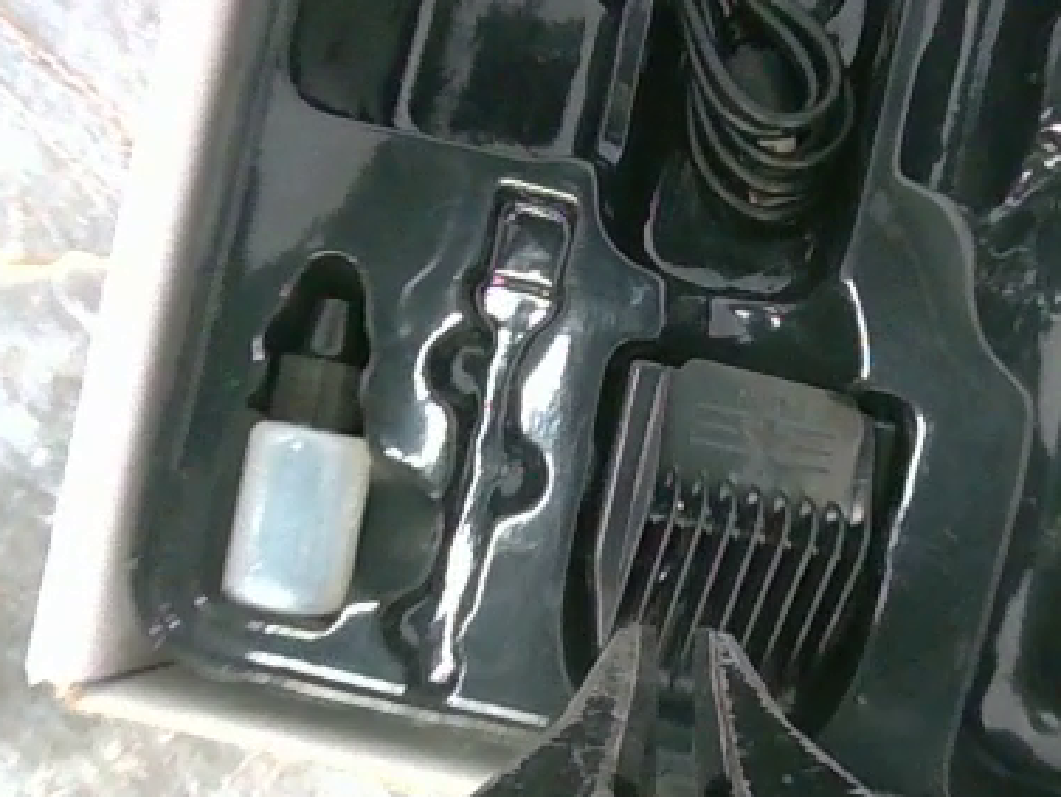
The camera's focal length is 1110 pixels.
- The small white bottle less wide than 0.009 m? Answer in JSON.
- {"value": false}
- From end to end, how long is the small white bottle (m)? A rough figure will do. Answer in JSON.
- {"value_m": 0.05}
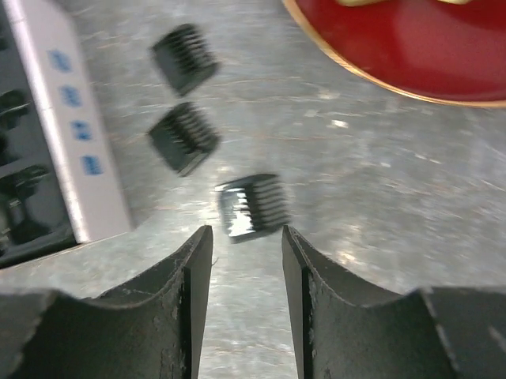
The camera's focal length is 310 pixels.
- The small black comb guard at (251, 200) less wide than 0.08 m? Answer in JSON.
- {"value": true}
